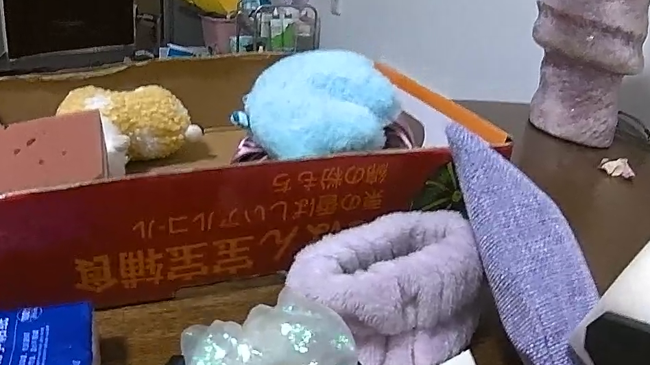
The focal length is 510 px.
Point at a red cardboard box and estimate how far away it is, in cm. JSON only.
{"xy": [186, 220], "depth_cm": 22.3}
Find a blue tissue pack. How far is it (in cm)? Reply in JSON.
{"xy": [38, 355], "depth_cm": 17.6}
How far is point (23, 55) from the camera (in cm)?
410.4
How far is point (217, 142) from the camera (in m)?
0.42
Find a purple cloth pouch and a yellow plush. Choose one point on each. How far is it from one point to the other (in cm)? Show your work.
Purple cloth pouch: at (533, 259), depth ≈ 17.6 cm
Yellow plush: at (149, 114), depth ≈ 35.3 cm
Difference in the image plane ≈ 20.9 cm
Depth difference = 35.3 − 17.6 = 17.7 cm
Total distance = √(difference in the image plane² + depth difference²) = √(20.9² + 17.7²) = 27.4 cm
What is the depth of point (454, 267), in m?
0.19
